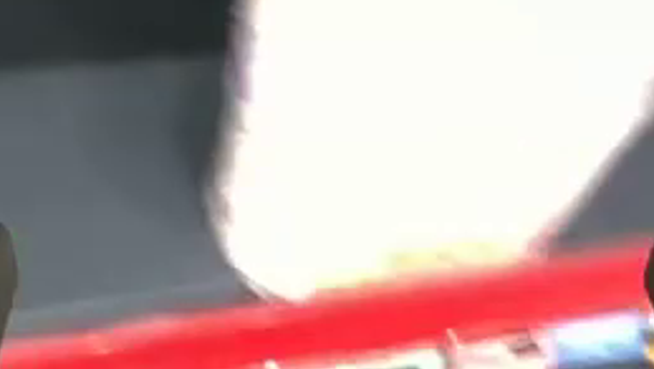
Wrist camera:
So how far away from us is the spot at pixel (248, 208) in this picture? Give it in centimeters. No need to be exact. about 33 cm
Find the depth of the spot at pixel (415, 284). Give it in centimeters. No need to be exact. about 37 cm
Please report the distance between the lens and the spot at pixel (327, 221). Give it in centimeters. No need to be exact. about 31 cm
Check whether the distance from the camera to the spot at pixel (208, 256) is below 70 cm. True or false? true
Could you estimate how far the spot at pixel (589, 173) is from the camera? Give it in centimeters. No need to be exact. about 33 cm
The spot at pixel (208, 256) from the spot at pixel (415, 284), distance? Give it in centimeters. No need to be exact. about 9 cm
